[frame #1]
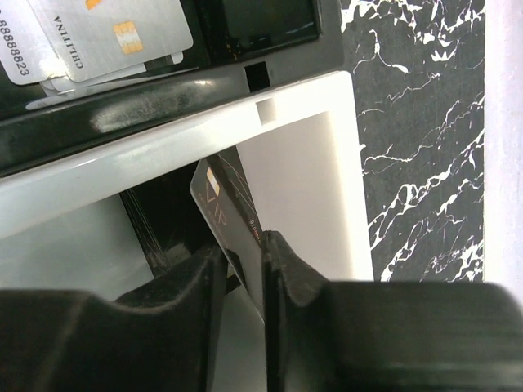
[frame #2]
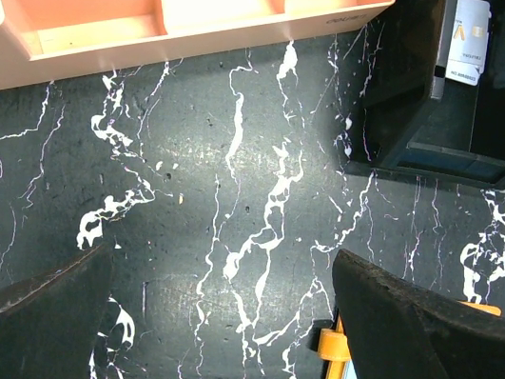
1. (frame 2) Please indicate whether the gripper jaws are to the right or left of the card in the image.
left
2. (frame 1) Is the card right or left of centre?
left
